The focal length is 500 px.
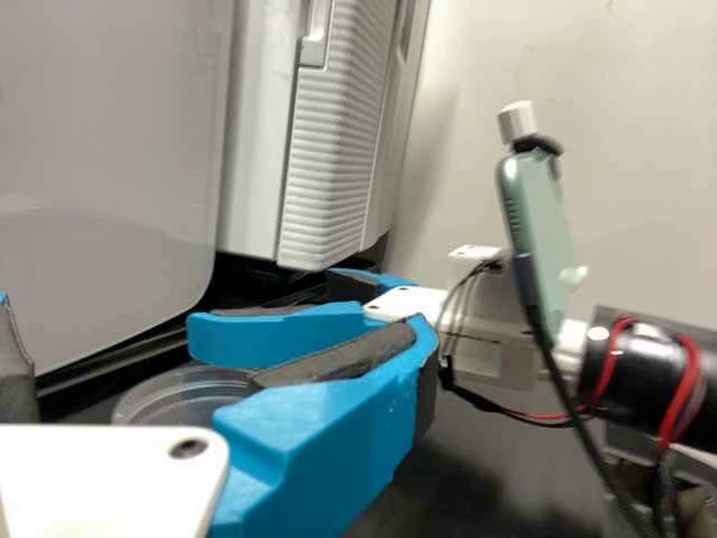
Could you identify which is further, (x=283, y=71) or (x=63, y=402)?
(x=283, y=71)

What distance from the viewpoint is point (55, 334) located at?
0.890ft

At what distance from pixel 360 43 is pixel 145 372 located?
29.5 centimetres

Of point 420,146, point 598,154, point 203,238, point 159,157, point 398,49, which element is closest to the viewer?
point 159,157

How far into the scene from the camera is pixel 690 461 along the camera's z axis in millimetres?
604

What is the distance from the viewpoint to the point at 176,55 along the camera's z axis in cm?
31.2

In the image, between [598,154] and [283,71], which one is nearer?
[283,71]

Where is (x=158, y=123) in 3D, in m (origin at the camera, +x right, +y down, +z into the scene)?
(-0.120, -0.086, 0.309)

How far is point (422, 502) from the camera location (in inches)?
8.65

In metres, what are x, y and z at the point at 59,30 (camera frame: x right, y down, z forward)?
(-0.135, -0.107, 0.231)

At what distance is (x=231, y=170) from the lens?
16.40 inches

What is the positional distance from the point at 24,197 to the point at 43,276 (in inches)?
1.66

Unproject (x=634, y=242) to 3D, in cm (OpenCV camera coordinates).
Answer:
(34.8, -2.8, 63.3)

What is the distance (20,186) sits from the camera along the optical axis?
0.233 meters

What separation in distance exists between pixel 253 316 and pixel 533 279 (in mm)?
151

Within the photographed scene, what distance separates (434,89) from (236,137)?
0.416 m

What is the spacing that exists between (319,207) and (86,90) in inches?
7.73

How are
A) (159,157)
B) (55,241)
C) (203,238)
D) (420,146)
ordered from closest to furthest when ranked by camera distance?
(55,241), (159,157), (203,238), (420,146)

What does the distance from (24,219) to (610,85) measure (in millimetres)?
637

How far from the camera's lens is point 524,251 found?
0.539ft

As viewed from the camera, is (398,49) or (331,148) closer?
(331,148)

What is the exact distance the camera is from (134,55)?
27.9 cm

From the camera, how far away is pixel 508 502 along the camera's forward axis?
0.229 m
